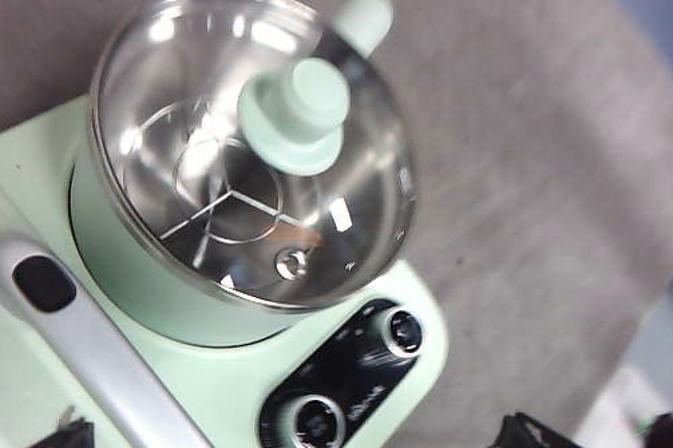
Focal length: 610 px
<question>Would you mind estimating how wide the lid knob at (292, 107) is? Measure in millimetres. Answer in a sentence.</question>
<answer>Edge to edge, the lid knob at (292, 107) spans 44 mm.</answer>
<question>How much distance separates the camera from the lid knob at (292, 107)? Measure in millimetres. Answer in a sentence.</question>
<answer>In camera coordinates, the lid knob at (292, 107) has a depth of 238 mm.</answer>
